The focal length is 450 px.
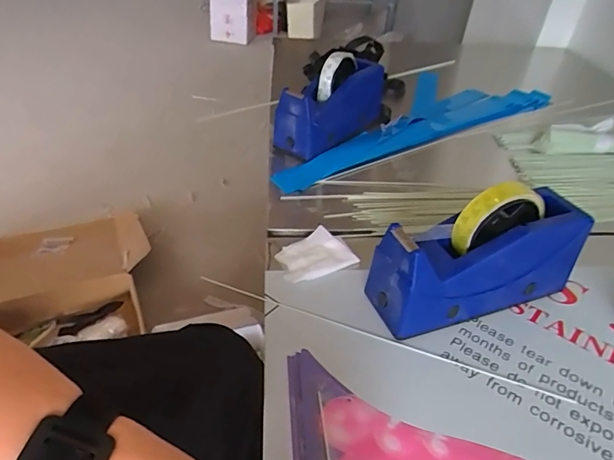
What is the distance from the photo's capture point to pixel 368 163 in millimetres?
655

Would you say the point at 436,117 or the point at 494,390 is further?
the point at 436,117

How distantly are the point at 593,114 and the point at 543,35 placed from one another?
1.761ft

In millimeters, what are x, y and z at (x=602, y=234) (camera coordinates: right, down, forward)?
(364, 5, 550)

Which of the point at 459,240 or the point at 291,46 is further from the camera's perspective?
the point at 291,46

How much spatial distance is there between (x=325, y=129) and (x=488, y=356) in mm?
372

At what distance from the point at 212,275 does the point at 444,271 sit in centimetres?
88.0

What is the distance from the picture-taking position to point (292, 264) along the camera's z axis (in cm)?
48.7

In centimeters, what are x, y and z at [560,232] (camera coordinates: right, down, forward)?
(23.0, 0.2, 40.7)

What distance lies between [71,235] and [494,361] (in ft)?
3.652

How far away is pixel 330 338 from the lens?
0.418 meters

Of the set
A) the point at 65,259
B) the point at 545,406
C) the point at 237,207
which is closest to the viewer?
the point at 545,406

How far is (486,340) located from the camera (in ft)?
1.376

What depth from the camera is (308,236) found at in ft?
1.699

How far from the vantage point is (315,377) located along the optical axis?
1.262 feet

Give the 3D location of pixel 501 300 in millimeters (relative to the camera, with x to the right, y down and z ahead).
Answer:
(189, 68, 433)

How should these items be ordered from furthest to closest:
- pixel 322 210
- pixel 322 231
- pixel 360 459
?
pixel 322 210, pixel 322 231, pixel 360 459

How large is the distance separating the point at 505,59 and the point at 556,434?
98.7cm

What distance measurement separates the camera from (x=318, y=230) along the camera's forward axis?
0.524 m

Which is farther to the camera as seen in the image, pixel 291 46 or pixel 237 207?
pixel 237 207

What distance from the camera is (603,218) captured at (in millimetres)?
577

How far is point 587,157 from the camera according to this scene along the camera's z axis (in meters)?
0.673

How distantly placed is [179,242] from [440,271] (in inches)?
38.82
